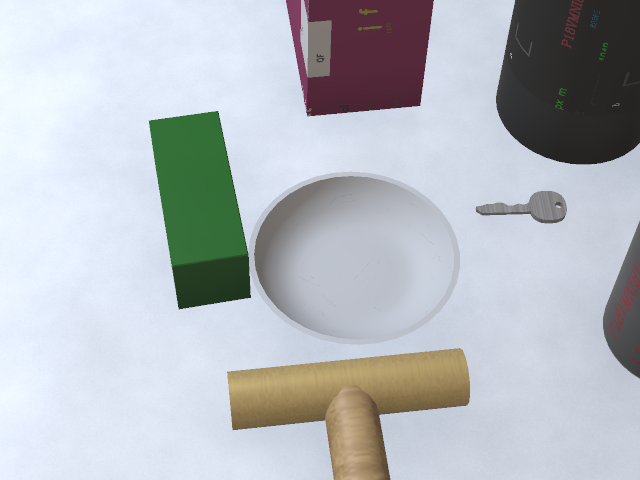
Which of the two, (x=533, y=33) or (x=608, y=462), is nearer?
(x=608, y=462)

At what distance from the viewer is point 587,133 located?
0.627 metres

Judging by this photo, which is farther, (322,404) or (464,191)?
(464,191)

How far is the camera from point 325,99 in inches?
25.78

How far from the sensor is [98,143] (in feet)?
2.134

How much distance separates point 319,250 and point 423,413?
104 millimetres

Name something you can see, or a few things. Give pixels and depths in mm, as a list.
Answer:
- key [535,207]: 626 mm
- hammer [350,400]: 530 mm

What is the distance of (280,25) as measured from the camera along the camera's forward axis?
27.88 inches

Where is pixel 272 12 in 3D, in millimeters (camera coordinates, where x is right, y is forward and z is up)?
(-29, 715, 138)

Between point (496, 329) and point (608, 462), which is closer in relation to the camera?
point (608, 462)

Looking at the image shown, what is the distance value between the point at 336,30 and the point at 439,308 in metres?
0.158

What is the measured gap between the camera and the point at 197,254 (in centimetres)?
56.1

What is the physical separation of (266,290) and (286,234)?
0.140 feet

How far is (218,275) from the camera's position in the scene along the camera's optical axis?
0.570m

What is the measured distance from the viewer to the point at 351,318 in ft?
1.907

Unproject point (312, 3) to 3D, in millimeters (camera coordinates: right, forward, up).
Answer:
(-4, 596, 120)

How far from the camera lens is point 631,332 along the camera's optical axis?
54.8 centimetres

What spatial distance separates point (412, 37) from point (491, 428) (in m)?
0.212
